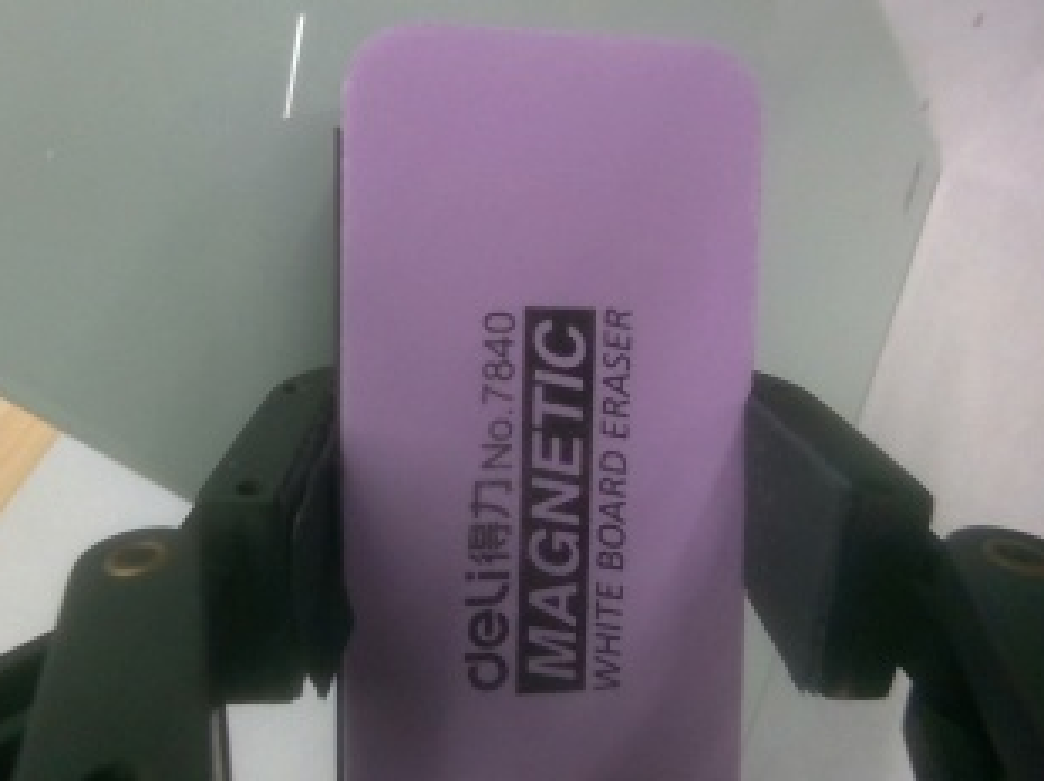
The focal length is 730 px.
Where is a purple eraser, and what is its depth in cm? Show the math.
Location: (553, 149)
Endpoints: (341, 403), (742, 403)
Size in the image = 742 - 341 = 401 px
Real size ~ 4.3 cm
Depth = focal length * real size / size in the image = 730 * 4.3 / 401 = 7.8 cm
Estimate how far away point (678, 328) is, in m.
0.079
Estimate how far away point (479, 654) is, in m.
0.077
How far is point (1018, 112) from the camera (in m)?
0.250
